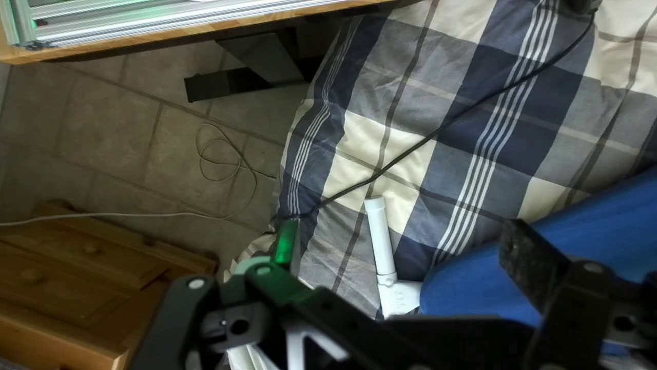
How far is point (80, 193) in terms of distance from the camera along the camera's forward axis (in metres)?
1.326

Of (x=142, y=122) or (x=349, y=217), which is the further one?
(x=142, y=122)

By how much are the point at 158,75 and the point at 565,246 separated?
1.256m

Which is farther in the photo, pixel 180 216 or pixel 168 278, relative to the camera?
pixel 180 216

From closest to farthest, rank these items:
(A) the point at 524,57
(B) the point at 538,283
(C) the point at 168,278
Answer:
(B) the point at 538,283 < (A) the point at 524,57 < (C) the point at 168,278

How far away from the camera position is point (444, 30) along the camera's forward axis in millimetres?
544

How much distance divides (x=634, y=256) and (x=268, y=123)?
1.015m

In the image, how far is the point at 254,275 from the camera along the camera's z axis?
112mm

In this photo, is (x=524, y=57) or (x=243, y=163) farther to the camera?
(x=243, y=163)

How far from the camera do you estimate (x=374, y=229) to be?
1.930 ft

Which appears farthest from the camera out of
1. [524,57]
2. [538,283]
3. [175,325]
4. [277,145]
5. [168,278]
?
[277,145]

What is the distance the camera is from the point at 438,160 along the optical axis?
0.567 metres

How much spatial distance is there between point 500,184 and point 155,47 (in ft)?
1.842

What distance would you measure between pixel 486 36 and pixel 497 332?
539mm

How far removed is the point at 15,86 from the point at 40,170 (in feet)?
0.985

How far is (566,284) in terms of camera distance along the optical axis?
102 mm

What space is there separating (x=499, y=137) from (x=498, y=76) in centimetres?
8.7

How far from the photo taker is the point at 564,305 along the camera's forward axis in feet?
0.303

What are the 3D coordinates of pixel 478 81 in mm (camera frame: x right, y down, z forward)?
(212, -152, 543)

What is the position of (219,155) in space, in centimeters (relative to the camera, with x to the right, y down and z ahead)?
(-38.2, -10.8, 128.2)

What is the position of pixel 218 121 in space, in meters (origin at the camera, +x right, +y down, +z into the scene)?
(-0.379, -0.224, 1.268)

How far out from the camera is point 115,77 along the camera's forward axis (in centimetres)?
127.6

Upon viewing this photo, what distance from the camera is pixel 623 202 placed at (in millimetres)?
518
